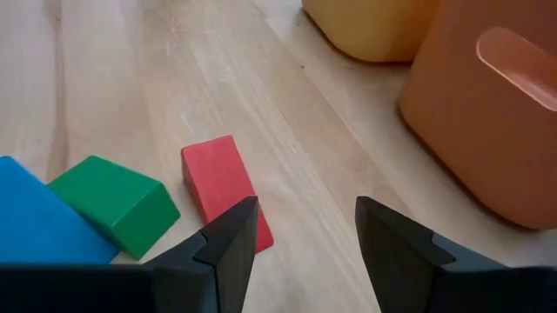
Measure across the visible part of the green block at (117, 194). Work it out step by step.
Physical span ~ 2.9 cm
Edges: (93, 224), (136, 173)
Span in the image = sqrt((136 - 93)**2 + (224 - 173)**2) = 67 px
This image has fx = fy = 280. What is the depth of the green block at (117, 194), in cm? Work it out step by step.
Depth = focal length * physical span / span in the image = 280 * 2.9 / 67 = 12.1 cm
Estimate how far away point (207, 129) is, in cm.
19.3
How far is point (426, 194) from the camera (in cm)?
19.8
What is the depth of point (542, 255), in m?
0.186
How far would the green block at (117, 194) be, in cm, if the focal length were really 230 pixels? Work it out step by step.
Depth = focal length * physical span / span in the image = 230 * 2.9 / 67 = 10.0 cm
